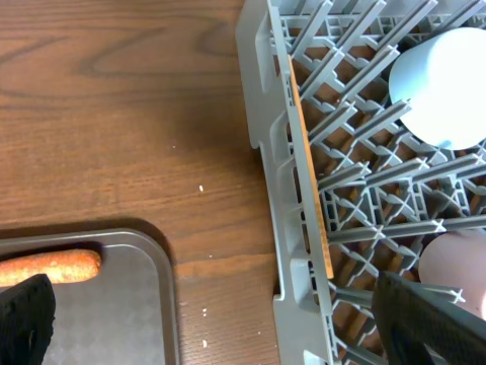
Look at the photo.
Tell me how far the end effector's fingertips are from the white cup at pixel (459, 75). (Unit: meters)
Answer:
roughly 0.322 m
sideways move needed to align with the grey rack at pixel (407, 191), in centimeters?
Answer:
Close to 21.3 cm to the right.
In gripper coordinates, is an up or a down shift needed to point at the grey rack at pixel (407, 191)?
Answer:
Move the gripper down.
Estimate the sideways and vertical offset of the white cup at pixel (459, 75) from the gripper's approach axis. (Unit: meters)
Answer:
Move 0.222 m to the right and 0.036 m up.
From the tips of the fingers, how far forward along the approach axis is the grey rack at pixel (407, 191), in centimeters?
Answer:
Approx. 24.1 cm.
